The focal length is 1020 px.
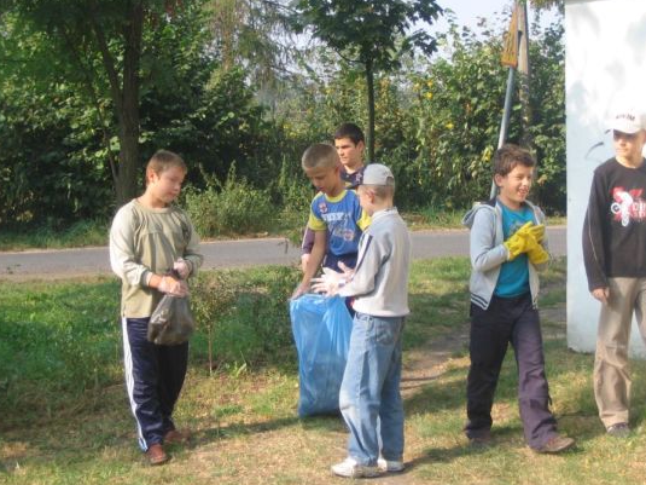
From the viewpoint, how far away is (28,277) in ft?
43.1

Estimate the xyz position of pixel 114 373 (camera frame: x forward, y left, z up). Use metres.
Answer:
(7.26, 1.50, -0.94)

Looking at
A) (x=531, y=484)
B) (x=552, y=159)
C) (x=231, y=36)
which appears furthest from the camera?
(x=231, y=36)

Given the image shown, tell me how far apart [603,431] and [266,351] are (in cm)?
283

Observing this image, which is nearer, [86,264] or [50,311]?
[50,311]

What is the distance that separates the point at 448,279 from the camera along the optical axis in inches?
460

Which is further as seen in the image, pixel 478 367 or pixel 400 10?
pixel 400 10

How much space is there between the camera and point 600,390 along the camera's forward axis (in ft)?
18.7

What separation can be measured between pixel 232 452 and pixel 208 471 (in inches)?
13.1

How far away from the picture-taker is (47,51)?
890cm

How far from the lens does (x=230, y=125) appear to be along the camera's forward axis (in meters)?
20.5

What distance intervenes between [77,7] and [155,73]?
1.29 meters

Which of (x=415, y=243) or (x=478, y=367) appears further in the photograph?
(x=415, y=243)

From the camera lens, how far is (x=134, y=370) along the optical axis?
5.47 meters

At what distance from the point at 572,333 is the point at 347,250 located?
234cm

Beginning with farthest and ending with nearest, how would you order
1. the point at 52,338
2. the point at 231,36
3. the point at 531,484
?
the point at 231,36
the point at 52,338
the point at 531,484

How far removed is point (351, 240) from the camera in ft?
19.9

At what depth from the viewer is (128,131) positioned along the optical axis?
28.2ft

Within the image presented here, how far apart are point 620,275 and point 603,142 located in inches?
75.7

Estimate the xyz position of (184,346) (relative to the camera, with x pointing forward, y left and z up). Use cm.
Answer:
(564, 77, -58)

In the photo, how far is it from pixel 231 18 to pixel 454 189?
31.9ft

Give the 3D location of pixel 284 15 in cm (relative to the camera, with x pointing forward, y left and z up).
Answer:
(2770, 105, 619)

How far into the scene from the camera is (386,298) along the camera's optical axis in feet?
16.7
